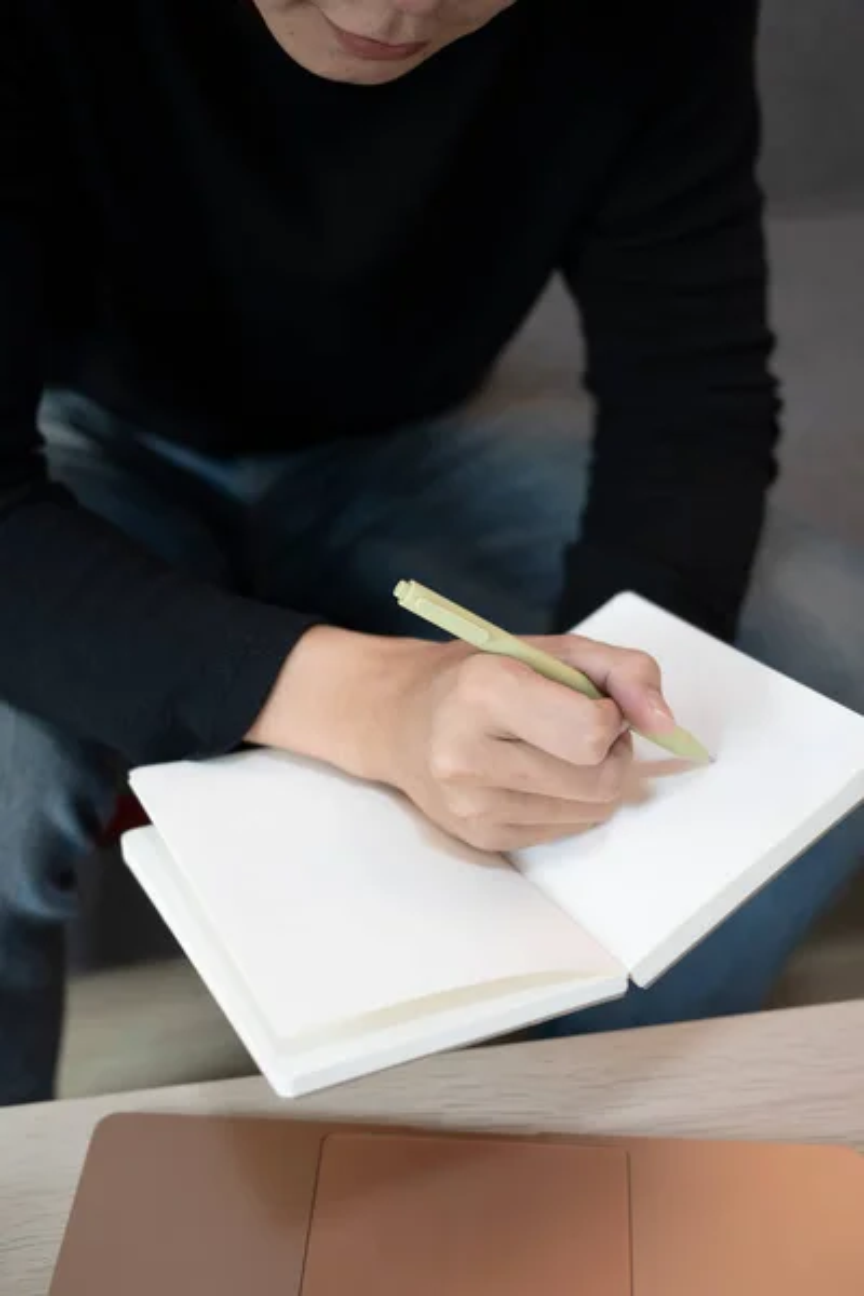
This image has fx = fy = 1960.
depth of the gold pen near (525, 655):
76cm.
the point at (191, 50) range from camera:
91cm.
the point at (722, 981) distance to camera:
103cm.
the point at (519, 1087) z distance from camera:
81cm.
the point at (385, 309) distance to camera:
105cm.
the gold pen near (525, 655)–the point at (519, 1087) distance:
19cm.
